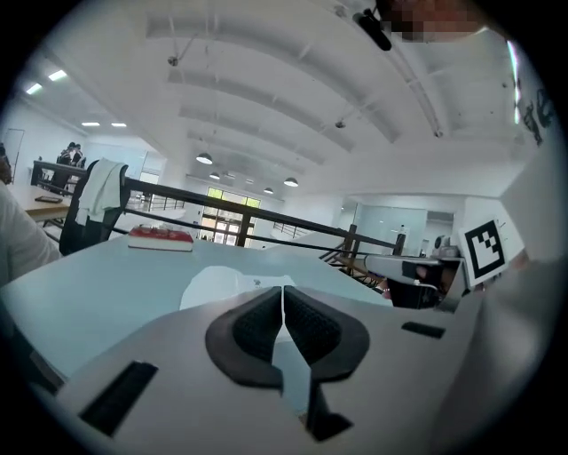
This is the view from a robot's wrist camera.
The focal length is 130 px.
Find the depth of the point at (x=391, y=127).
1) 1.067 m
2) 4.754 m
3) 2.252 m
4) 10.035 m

3)

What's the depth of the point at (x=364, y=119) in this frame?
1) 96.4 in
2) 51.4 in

1)

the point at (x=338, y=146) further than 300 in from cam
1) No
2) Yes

1)

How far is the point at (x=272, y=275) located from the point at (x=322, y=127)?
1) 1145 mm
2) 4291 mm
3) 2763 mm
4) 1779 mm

2)

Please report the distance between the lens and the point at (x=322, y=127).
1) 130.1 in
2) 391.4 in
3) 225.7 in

1)

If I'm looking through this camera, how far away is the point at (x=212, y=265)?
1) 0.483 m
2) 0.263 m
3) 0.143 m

1)

